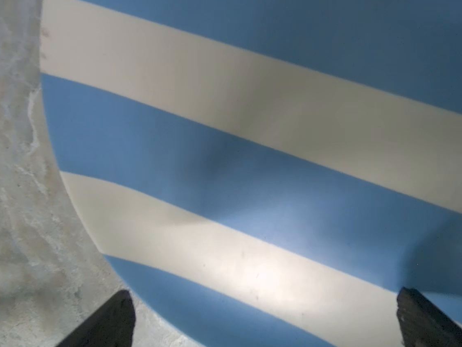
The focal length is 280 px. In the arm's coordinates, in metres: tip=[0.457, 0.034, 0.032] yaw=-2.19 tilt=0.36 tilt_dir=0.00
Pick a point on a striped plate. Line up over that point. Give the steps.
Striped plate: at (344, 100)
Spot straight below the gripper: (270, 274)
Offset right in the picture: about 0.024 m
Offset up in the picture: about 0.064 m
Picture right, in the arm's axes = (cos(yaw), sin(yaw)) = (cos(-2.19), sin(-2.19)) = (-0.580, -0.814)
Picture up, in the arm's axes = (-sin(yaw), cos(yaw)) = (0.814, -0.580)
Move = offset right * picture right + offset up * picture up = 0.024 * (-0.580, -0.814) + 0.064 * (0.814, -0.580) = (0.038, -0.057) m
New position = tip + move = (0.457, 0.034) + (0.038, -0.057) = (0.495, -0.023) m
Length of the move = sqrt(0.038^2 + (-0.057)^2) = 0.069 m
Lined up to begin with (within 0.02 m)? 0.069 >= 0.02, so no
